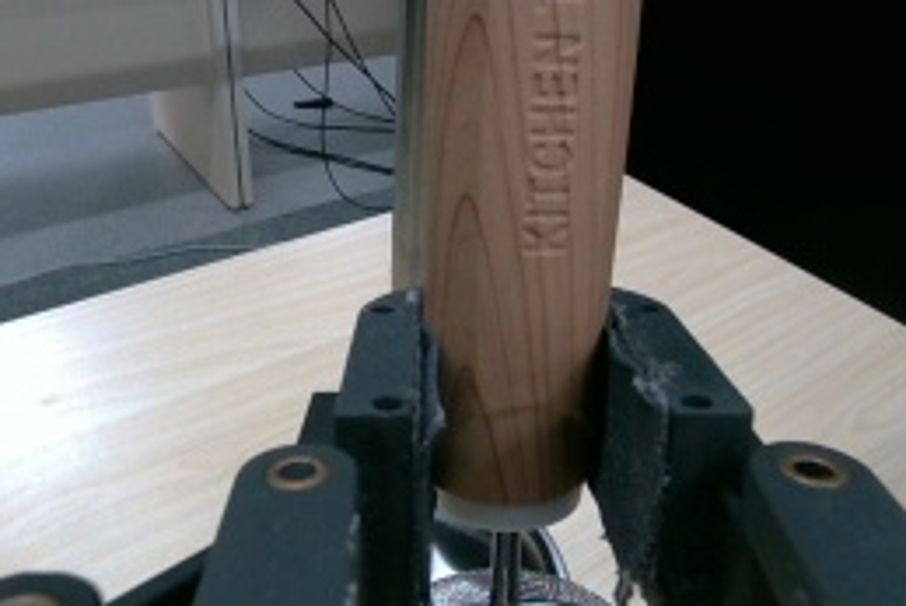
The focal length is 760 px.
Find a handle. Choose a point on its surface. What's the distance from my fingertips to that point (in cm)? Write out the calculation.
Where the fingertips would meet: pixel (512, 348), depth ≈ 11.4 cm
Handle: pixel (529, 194), depth ≈ 8.7 cm
Ahead = object depth - fingertip depth = 8.7 - 11.4 = -2.7 cm
Right of the fingertips ≈ 0.0 cm
Down from the fingertips ≈ -1.9 cm
Distance = √(ahead² + right² + down²) = √((-2.7)² + 0.0² + (-1.9)²) = 3.3 cm
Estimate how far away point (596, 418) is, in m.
0.100
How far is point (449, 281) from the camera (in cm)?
9.3
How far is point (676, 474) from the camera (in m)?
0.078
